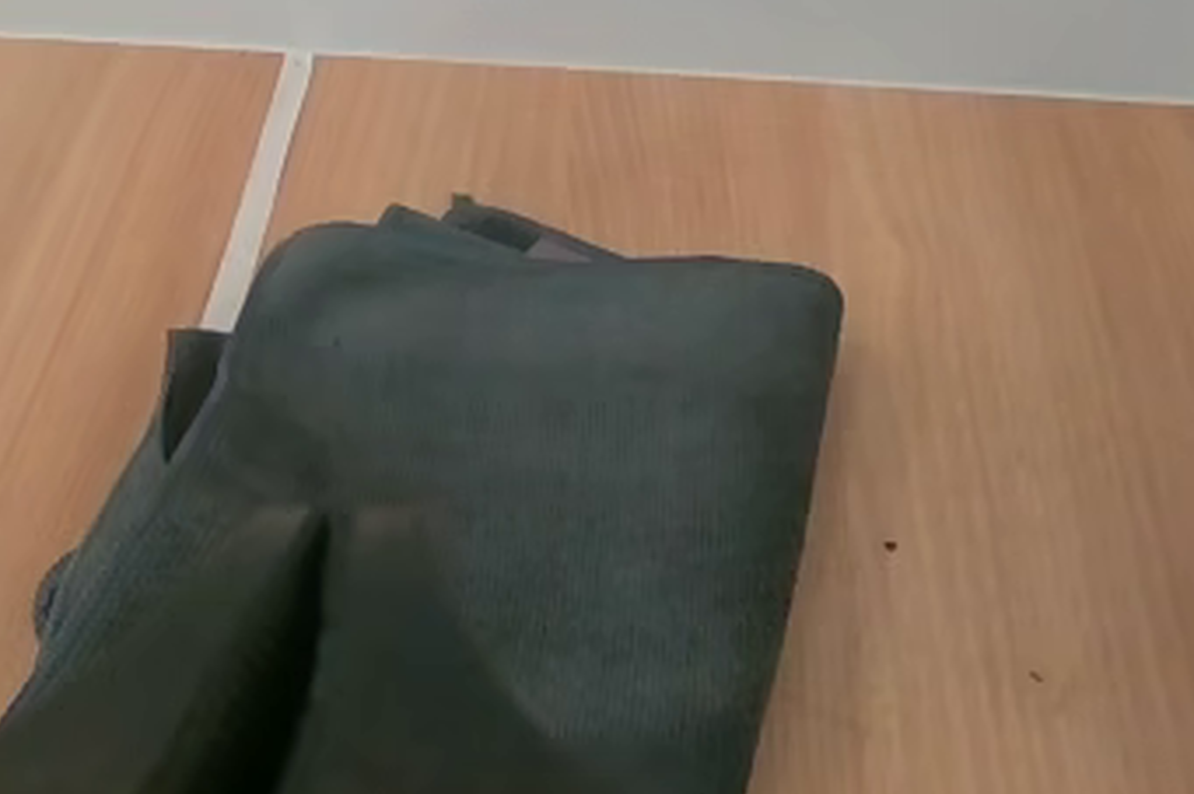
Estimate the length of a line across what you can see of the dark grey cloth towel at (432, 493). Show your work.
True size: about 17.9 cm
Edge pixels: (147, 433), (794, 569)
Apparent size = sqrt((794 - 147)^2 + (569 - 433)^2) = 661 px
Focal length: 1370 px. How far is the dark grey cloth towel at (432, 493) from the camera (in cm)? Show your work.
Depth = focal length * true size / apparent size = 1370 * 17.9 / 661 = 37.1 cm
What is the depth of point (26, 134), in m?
0.51
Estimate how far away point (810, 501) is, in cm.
36.9
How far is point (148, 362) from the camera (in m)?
0.43
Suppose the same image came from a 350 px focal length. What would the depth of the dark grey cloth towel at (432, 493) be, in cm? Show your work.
Depth = focal length * true size / apparent size = 350 * 17.9 / 661 = 9.5 cm
